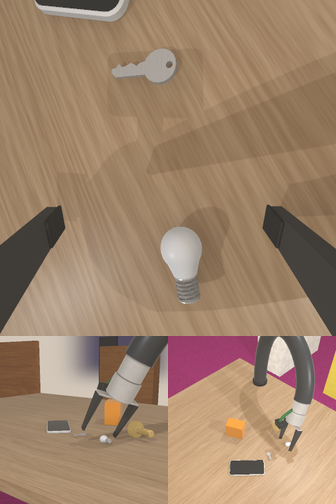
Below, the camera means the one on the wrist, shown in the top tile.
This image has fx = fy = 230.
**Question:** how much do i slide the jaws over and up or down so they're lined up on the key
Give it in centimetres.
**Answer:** 0.8 left, 6.7 up

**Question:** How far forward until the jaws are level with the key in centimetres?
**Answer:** 5.4

